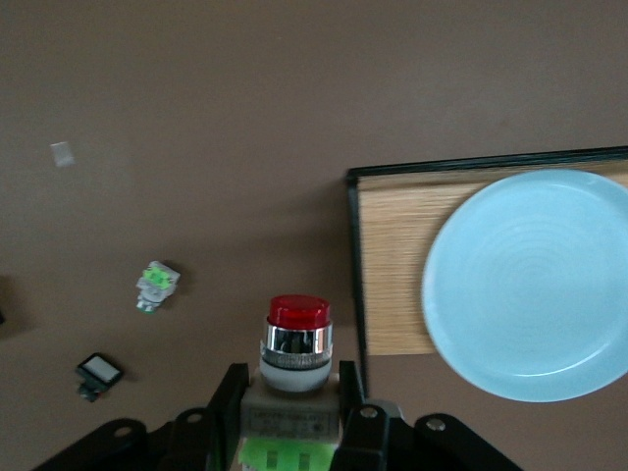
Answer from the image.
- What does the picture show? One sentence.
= A gripper holds a red-capped part over a brown surface, with a light blue plate to the right and a few small parts to the left.
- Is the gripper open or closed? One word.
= Closed
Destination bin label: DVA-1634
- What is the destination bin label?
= The destination bin label is DVA-1634.
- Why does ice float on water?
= Ice floats because it is less dense than liquid water.
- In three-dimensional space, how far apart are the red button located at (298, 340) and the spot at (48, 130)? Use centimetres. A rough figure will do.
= 51
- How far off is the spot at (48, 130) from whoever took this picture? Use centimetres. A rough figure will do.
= 48
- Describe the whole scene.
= A black gripper holds a part with a red cap, a shiny metal ring and a bright green base above a brown surface. On the right, a light blue plate sits on a wood-patterned board with a black edge. A few small items lie on the left, including a grey and green part and a black piece with a pale face.
